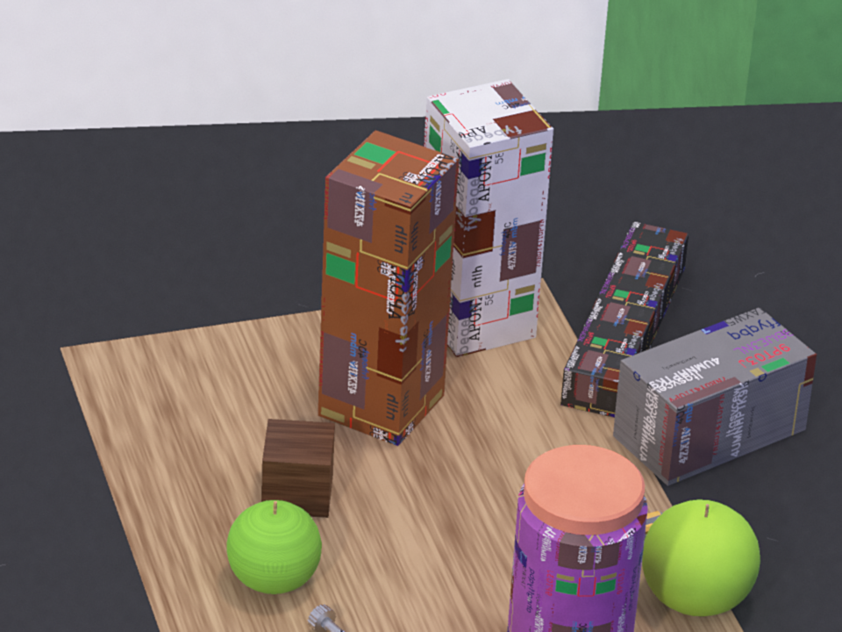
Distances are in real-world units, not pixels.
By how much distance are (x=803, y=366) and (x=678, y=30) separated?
1.308m

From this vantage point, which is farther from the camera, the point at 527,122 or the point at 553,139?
the point at 553,139

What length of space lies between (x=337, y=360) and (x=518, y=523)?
11.31 inches

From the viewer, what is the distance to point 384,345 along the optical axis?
230.2 centimetres

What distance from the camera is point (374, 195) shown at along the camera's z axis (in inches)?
87.86

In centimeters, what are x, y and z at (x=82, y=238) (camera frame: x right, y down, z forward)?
(-27.3, -6.3, 254.8)

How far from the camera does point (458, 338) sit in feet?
7.971

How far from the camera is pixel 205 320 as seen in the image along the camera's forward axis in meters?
2.466

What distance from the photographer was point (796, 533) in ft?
7.515

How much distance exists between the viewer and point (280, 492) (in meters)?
2.268

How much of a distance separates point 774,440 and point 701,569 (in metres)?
0.235

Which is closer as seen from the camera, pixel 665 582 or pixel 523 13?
pixel 665 582

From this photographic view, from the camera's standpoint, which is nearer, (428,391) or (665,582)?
(665,582)

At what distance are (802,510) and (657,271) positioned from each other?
26.4 cm

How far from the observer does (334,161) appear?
8.710ft

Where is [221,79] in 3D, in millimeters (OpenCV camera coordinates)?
(-263, -312, 4167)

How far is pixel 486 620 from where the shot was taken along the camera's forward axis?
2.199 m
